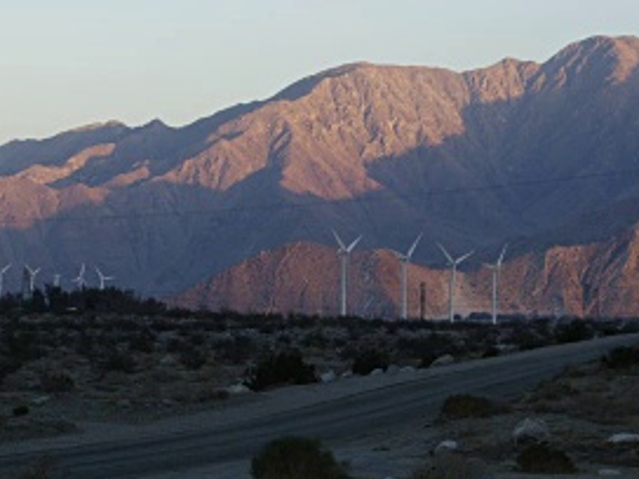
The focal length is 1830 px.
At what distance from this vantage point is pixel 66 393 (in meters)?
60.3

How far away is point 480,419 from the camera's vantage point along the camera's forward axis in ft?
151

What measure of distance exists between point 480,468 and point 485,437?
35.0 ft

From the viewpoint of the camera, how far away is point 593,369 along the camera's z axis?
55993mm

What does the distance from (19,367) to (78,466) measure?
31.3 m

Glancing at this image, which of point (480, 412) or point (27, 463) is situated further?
point (480, 412)

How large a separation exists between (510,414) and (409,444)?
4680mm

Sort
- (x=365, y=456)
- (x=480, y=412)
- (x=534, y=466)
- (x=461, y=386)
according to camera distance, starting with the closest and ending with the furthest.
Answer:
(x=534, y=466) → (x=365, y=456) → (x=480, y=412) → (x=461, y=386)

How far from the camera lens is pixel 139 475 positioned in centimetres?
3496

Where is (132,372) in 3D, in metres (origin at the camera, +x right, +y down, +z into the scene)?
(-7.12, 5.06, 70.00)

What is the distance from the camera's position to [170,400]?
60.2 meters

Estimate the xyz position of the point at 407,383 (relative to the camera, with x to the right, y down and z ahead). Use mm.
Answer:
(2946, 4830, 61359)

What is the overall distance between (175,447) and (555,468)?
13.1 meters

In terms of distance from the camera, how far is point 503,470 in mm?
31640

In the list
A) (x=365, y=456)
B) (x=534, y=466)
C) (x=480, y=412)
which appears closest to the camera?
(x=534, y=466)

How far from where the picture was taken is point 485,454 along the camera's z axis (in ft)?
120

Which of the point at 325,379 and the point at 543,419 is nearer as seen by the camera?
the point at 543,419

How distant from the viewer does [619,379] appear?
173 ft

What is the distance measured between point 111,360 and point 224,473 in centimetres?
3775

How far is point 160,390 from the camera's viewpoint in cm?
6349

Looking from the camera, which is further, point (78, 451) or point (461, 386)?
point (461, 386)

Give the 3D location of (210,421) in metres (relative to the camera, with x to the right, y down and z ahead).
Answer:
(-3.07, 5.11, 51.56)

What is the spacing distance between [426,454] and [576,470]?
753 centimetres
